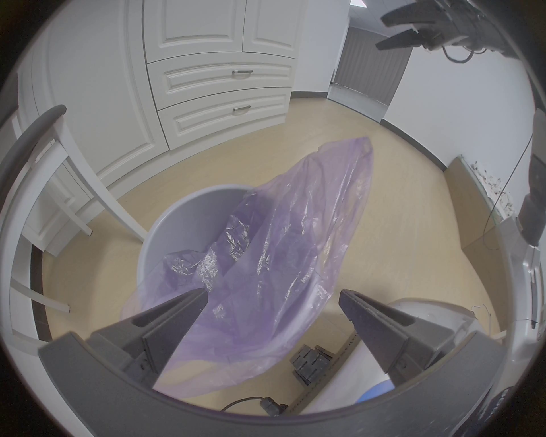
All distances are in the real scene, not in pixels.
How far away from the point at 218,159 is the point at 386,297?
0.867m

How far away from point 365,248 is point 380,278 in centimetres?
11.6

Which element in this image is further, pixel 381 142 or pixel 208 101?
pixel 381 142

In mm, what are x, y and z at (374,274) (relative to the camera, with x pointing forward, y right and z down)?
(409, 338, 183)

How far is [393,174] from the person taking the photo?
78.3cm

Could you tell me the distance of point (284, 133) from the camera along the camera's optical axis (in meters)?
0.862

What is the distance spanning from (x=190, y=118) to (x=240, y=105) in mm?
270

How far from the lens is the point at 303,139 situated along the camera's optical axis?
84.3cm

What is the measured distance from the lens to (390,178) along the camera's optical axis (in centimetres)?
74.7

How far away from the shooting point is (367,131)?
46.88 inches

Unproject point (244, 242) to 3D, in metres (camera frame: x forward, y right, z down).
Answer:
(0.176, -0.034, 0.029)

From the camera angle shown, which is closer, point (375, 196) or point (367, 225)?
point (367, 225)

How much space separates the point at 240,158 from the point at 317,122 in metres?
0.861

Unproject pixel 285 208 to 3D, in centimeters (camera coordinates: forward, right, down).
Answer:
(14.5, 1.3, -1.0)

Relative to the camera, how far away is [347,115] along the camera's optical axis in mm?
1407

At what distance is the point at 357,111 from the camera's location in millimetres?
1734

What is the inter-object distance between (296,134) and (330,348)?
105.7 cm

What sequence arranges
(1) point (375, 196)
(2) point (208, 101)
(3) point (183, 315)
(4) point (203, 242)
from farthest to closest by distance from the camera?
(1) point (375, 196), (2) point (208, 101), (4) point (203, 242), (3) point (183, 315)

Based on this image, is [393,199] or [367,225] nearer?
[367,225]

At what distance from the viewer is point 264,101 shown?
0.698m

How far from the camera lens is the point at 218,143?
71.2 cm

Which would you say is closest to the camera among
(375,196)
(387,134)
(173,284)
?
(173,284)

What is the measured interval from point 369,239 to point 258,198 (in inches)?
19.46
